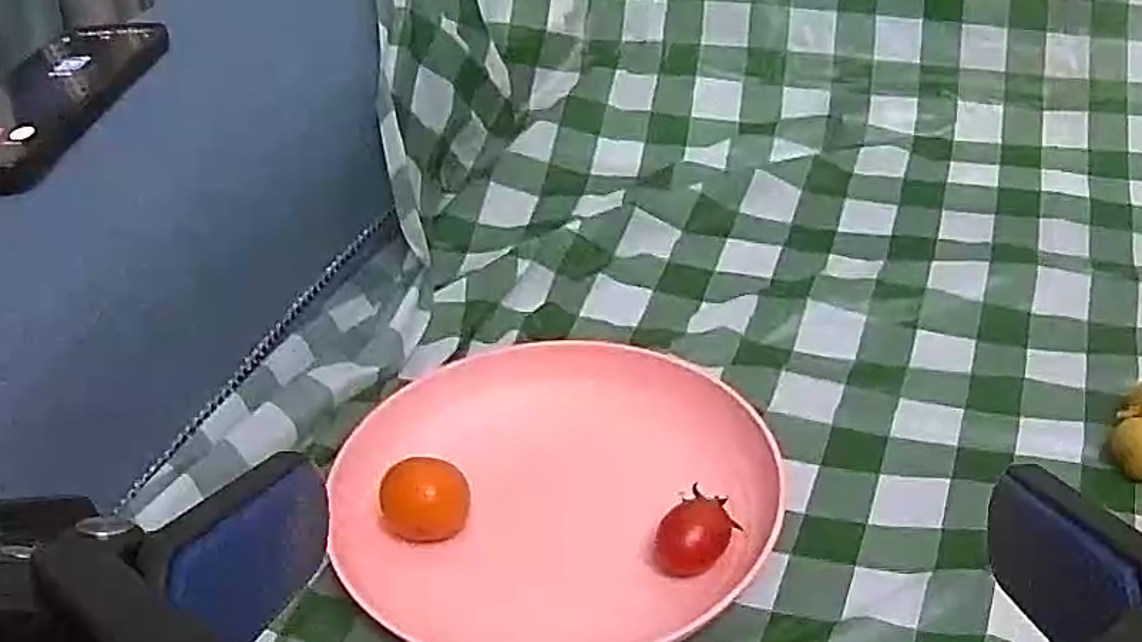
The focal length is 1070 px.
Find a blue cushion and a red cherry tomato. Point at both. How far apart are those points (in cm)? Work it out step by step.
Blue cushion: at (103, 235), depth ≈ 42.3 cm
Red cherry tomato: at (694, 537), depth ≈ 41.2 cm
Difference in the image plane ≈ 28.4 cm
Depth difference = 42.3 - 41.2 = 1.1 cm
Total distance = sqrt(difference in the image plane^2 + depth difference^2) = sqrt(28.4^2 + 1.1^2) = 28.4 cm
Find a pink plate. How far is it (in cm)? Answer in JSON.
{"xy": [558, 420], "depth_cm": 50.1}
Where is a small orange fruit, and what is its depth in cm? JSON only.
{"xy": [426, 498], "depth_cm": 42.8}
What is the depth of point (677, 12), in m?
0.756
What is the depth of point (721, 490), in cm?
45.7
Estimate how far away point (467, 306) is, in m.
0.567
